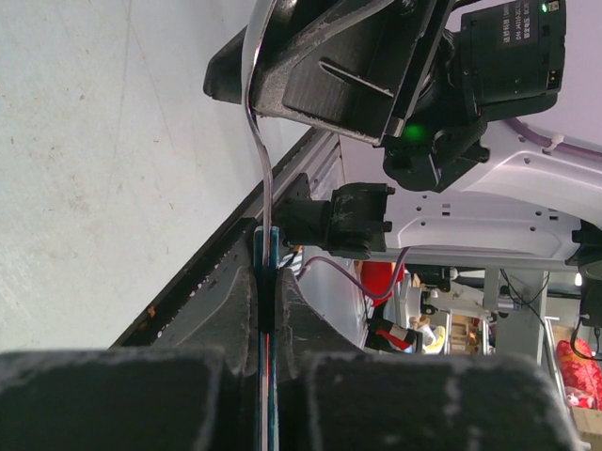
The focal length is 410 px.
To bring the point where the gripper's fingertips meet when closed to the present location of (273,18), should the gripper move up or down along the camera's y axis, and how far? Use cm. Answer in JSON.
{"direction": "up", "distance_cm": 9.9}

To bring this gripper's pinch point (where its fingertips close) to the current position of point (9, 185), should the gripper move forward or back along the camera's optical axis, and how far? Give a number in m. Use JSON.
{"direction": "forward", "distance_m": 0.074}

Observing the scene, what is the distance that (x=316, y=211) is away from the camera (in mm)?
533

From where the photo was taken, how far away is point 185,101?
374mm

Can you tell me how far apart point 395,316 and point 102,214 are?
1.14 m

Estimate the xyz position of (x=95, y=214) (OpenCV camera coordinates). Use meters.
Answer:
(-0.148, -0.008, 0.280)

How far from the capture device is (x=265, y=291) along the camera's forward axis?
11.9 centimetres

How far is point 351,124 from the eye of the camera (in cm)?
18.9

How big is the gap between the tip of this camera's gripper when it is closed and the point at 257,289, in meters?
0.03

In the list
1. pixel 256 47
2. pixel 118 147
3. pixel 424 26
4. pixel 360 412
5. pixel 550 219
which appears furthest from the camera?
pixel 550 219

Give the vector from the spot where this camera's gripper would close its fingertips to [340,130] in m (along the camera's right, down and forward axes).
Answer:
(0.028, -0.061, 0.031)

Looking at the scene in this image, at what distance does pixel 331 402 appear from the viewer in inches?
1.25

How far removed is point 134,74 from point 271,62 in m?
0.22

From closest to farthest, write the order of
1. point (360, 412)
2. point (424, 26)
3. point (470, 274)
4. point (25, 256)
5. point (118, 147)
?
point (360, 412) < point (424, 26) < point (25, 256) < point (118, 147) < point (470, 274)

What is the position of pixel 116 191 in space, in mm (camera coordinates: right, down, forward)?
(-140, -26, 297)

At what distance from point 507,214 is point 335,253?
0.20 metres

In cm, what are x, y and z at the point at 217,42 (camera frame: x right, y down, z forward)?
(-8.9, -19.3, 42.1)

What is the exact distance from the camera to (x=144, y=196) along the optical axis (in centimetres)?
32.5

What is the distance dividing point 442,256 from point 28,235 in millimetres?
777

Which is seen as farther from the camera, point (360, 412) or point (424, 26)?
point (424, 26)

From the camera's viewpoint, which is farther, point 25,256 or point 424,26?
point 25,256

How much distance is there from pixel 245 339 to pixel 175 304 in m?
0.31

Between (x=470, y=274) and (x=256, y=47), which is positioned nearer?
(x=256, y=47)

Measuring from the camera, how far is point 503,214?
17.32 inches

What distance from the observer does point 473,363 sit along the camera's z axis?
3.4 centimetres

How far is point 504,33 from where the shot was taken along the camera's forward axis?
0.24m

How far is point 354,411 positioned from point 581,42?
29.84 inches
